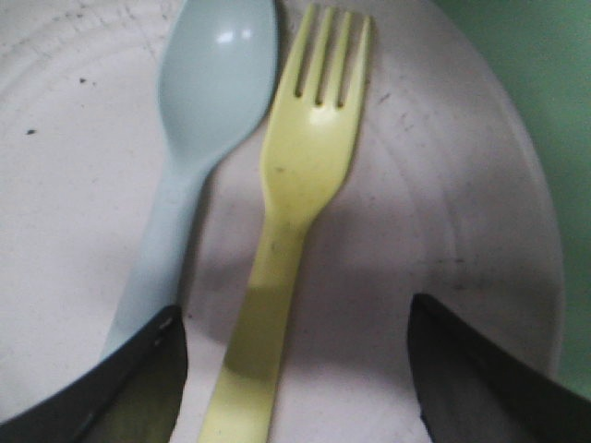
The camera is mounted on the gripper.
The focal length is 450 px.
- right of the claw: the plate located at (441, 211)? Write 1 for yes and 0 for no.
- 1
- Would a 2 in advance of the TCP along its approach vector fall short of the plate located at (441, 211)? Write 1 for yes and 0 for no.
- 0
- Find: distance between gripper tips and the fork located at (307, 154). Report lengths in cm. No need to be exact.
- approximately 5 cm
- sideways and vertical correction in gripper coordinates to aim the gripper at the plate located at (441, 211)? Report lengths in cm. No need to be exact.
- 4 cm to the right, then 3 cm up
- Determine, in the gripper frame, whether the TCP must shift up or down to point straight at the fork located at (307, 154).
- up
